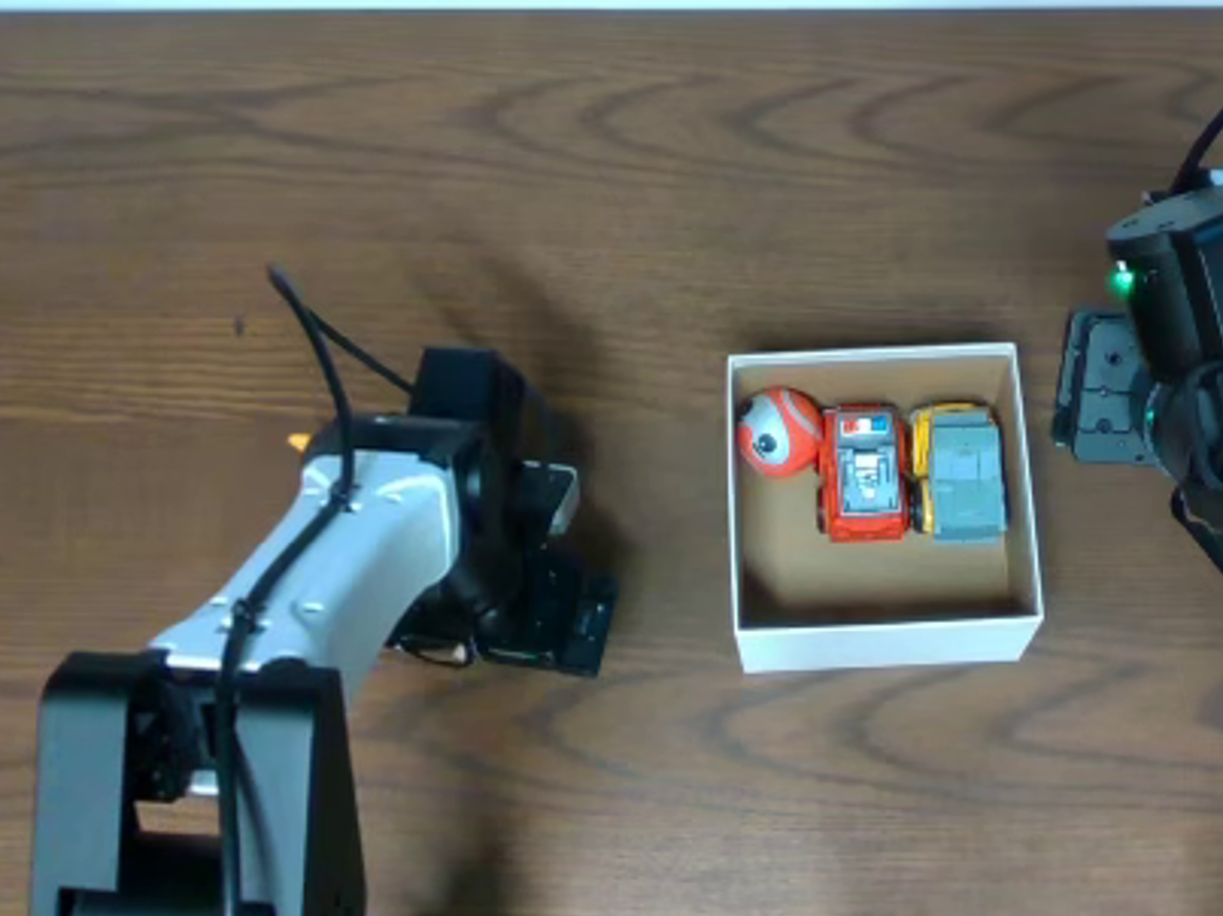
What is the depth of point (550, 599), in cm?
80.6
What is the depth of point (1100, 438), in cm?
63.0
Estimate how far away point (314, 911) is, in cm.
45.4
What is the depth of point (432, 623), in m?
0.806
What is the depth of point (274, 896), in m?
0.444
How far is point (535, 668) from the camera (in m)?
0.804
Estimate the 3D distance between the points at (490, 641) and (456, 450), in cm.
19.4
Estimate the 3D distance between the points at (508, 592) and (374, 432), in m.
0.150
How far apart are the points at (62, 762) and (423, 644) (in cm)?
40.7
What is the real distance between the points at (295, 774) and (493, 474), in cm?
25.3
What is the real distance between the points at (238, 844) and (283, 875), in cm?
1.8
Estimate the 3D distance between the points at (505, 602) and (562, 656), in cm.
6.0
